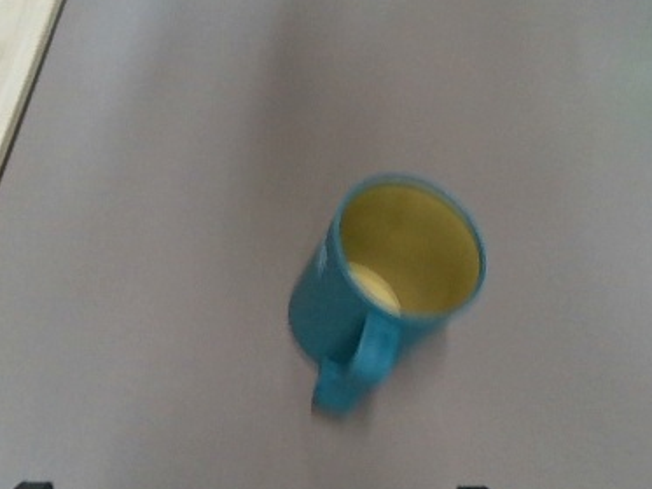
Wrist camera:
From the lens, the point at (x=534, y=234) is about 20 inches away.
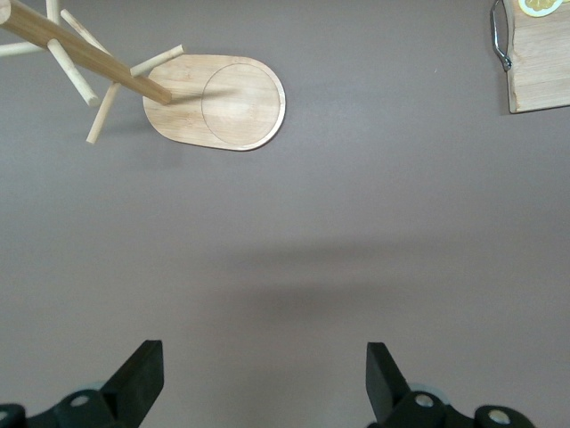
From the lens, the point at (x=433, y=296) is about 21 inches away.
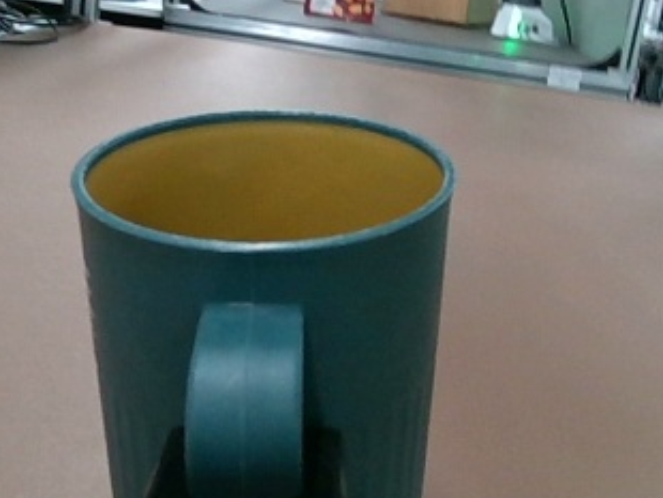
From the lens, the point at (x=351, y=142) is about 8 inches away.
